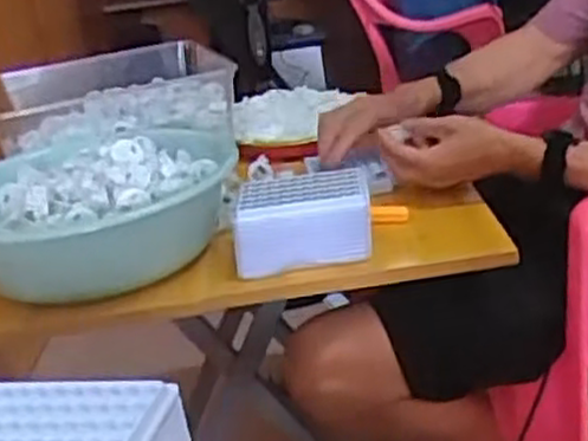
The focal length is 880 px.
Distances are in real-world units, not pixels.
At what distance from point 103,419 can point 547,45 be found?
87.4 cm

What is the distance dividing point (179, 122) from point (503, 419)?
0.505 metres

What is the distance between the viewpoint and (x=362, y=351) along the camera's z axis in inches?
34.95

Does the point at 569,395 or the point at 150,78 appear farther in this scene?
the point at 150,78

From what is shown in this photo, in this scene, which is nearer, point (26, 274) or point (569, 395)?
point (26, 274)

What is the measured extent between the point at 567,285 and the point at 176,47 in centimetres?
64.1

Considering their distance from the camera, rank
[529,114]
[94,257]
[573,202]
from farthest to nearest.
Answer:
1. [529,114]
2. [573,202]
3. [94,257]

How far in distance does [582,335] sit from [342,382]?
0.899 ft

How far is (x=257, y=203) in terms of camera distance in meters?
0.823

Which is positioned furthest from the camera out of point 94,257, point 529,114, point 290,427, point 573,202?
point 529,114

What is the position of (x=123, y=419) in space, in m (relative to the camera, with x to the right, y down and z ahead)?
(-0.092, 0.108, 0.491)

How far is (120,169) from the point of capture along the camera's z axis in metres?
0.869

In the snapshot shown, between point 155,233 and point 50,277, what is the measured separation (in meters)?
0.100

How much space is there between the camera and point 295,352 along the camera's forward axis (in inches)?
34.74

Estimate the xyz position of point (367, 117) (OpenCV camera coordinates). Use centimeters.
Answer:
(8.7, -12.2, 103.7)

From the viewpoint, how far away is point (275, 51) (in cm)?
274.9

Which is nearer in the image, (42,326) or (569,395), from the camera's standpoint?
(42,326)

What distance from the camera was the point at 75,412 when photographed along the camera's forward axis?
504 mm

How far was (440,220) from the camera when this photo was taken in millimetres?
920

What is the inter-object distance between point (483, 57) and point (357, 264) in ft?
1.465

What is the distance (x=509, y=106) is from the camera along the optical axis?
3.957 ft

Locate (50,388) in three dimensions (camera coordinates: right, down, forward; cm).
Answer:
(-14.1, 9.8, 52.8)

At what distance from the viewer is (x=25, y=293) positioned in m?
0.825
